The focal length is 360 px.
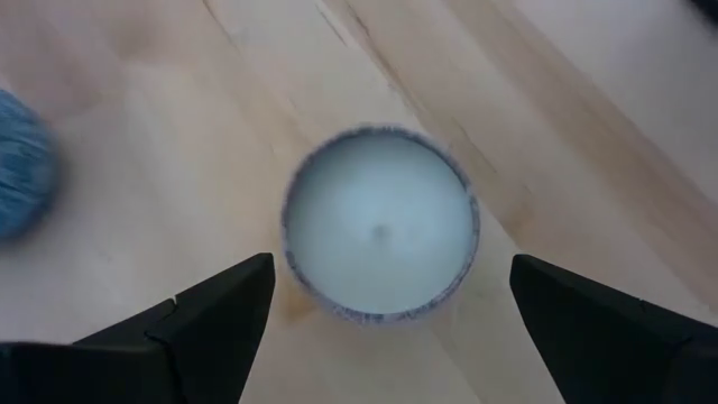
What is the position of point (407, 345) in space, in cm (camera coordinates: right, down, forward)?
(1.9, 5.7, 14.7)

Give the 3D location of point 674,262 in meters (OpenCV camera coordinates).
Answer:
(0.140, 0.026, 0.161)

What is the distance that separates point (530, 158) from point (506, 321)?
7.6 cm

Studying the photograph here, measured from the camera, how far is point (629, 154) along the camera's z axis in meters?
0.173

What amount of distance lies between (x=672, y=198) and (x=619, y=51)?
0.257 ft

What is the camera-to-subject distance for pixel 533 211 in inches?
6.47

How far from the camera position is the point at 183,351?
2.41 inches

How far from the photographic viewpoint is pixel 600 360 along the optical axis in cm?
7.3

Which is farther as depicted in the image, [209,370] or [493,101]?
[493,101]

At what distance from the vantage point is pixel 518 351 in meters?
0.149

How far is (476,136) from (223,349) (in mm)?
142

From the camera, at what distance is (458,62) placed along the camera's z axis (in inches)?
7.10

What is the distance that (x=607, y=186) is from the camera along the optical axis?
6.63 inches

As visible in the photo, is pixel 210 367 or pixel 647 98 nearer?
pixel 210 367

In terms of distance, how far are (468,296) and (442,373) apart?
0.106ft

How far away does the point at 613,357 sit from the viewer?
0.229 ft
